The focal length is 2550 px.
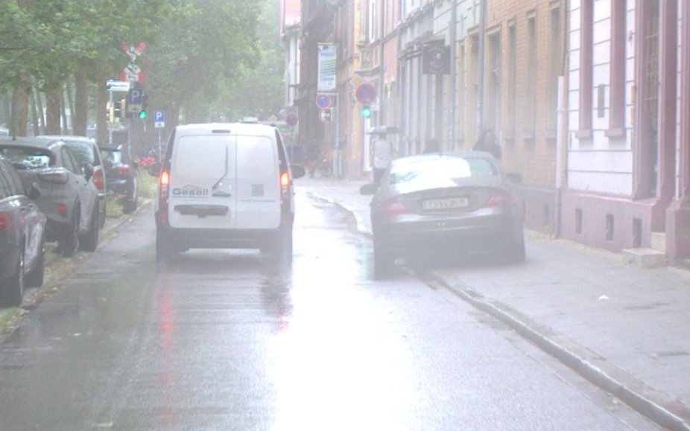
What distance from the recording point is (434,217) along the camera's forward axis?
99.4ft

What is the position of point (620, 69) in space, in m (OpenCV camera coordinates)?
(3.59, -1.90, 33.60)

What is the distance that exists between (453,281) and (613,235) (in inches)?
248

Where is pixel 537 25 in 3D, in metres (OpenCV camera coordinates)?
(3.34, -3.27, 44.45)

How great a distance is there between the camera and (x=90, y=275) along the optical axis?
2849 cm

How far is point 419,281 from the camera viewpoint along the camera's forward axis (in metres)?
27.8

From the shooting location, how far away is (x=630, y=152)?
32.9m

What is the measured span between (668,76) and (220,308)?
20.1 ft

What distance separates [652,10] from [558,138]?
9.62 meters

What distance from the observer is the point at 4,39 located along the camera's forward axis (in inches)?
1266

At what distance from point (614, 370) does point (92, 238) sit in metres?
16.7

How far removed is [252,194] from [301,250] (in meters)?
0.97

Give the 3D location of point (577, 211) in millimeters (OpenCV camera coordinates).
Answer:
(3332, -60, 36779)

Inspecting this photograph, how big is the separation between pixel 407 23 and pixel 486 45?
2599 cm

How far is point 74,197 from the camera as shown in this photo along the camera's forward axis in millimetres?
32330

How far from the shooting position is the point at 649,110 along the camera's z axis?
31.1 m

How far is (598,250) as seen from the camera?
31249mm

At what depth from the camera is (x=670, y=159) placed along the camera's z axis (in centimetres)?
3041
